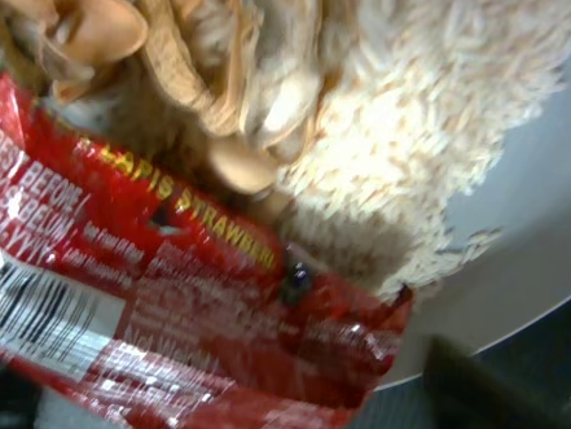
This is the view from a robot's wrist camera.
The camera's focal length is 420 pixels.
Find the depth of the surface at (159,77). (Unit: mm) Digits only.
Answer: 72
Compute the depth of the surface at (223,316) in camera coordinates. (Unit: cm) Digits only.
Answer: 8.5
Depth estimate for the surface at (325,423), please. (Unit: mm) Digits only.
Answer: 102
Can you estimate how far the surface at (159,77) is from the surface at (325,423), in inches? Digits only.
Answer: 3.4
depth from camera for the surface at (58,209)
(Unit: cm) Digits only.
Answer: 6.0
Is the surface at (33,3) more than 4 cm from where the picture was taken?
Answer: yes
